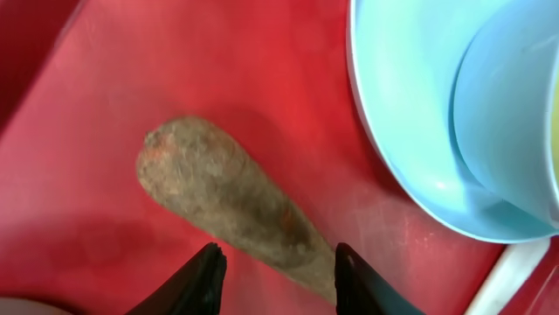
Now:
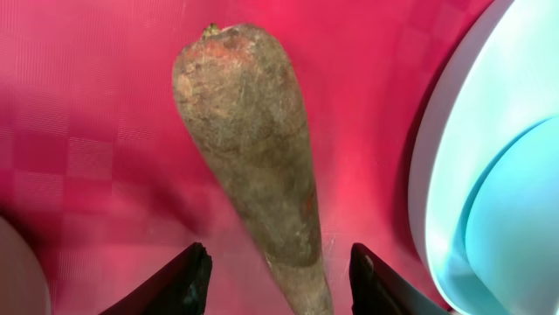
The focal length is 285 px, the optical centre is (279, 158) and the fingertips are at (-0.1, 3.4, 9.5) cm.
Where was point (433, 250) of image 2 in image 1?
[444, 194]
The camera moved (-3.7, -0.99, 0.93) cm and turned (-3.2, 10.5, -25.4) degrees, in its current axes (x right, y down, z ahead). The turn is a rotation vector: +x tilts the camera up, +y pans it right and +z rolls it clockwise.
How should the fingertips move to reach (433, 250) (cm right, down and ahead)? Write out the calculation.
In image 1: (444, 194)
Lens distortion: small
Corrected for the turn = (444, 194) rotated by (3.2, -10.5, 25.4) degrees = (356, 227)
Parallax in x = 356 - 433 = -77 px
Pixels from centre = 356 - 279 = 77 px
Depth = (focal length * move right - pixels from centre * move ahead) / parallax = (285 * (-3.7) - 77 * 0.93) / (-77) = (-1054.5 - 71.61) / (-77) = -1126.11 / (-77) = 14.6 cm
Right of the camera = (x - centre x) * depth / focal length = (433 - 279) * 14.6 / 285 = 7.9 cm
Down from the camera = (y - centre y) * depth / focal length = (250 - 158) * 14.6 / 285 = 4.7 cm
From the fingertips = (right, down, depth) - fingertips = (7.9, 4.7, 14.6) - (-0.1, 3.4, 9.5) = (8.0, 1.3, 5.1) cm
Would closing now pinch that exact spot? no
